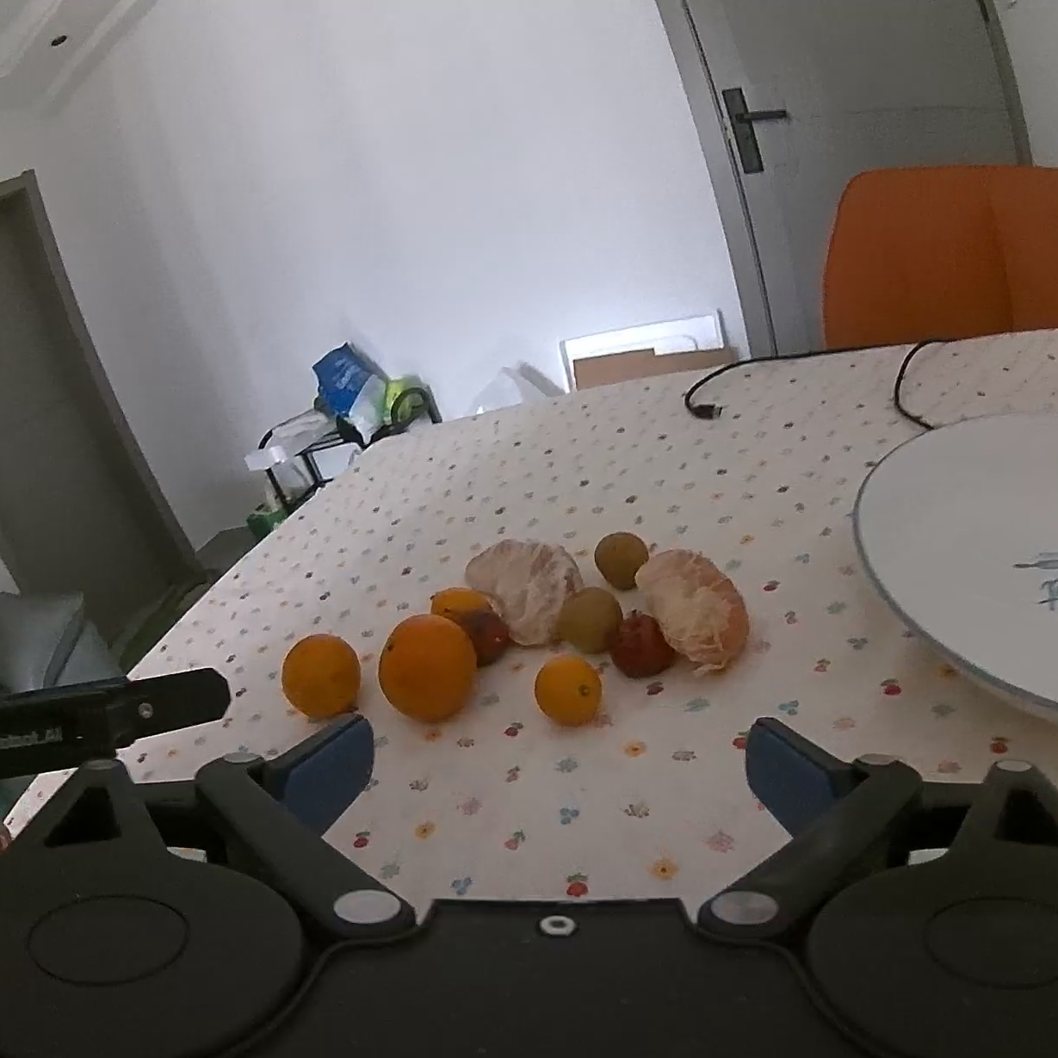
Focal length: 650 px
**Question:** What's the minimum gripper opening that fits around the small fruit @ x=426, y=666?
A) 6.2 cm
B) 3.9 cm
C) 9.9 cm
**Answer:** B

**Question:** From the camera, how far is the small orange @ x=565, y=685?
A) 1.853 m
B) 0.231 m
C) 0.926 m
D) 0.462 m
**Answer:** B

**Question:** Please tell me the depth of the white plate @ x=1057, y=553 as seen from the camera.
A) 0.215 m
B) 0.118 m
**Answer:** A

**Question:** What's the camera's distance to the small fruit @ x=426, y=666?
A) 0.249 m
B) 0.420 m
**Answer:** A

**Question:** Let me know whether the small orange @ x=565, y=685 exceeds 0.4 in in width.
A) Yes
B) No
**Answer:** A

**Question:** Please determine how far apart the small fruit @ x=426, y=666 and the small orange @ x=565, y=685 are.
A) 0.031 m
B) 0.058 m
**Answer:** B

